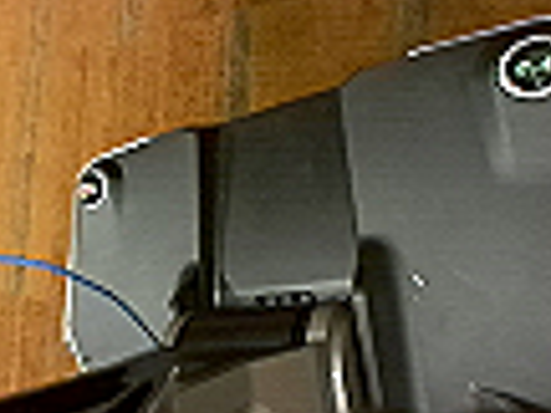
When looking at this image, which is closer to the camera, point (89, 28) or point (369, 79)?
point (369, 79)

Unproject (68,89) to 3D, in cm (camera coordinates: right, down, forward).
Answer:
(-50.2, -28.6, 108.6)

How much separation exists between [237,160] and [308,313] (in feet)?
0.844

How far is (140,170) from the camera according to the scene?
60.6 centimetres

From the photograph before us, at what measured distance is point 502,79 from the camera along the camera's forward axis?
414 mm

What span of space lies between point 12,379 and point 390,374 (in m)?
1.032

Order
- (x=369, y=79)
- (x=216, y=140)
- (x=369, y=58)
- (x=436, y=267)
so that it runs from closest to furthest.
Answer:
(x=436, y=267), (x=369, y=79), (x=216, y=140), (x=369, y=58)

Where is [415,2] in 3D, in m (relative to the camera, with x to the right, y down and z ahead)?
(0.224, -0.328, 0.743)

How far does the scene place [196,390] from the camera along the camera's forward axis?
25.5 cm

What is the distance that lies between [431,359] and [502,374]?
0.053m

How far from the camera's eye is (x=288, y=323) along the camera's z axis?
1.235 ft

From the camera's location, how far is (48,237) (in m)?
1.071

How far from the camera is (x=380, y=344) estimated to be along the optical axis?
1.373ft

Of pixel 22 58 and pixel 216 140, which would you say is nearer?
pixel 216 140

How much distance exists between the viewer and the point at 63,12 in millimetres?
1125

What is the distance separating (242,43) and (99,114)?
38.7 cm

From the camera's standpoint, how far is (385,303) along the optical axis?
16.71 inches

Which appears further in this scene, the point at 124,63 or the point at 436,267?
the point at 124,63

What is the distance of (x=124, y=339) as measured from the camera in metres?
0.573

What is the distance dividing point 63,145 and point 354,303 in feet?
3.018

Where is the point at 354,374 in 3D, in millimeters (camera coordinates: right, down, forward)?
(63, 135, 376)

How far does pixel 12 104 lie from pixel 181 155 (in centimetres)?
86.3

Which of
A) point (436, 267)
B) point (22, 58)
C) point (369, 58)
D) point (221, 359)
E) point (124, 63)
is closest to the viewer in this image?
point (221, 359)
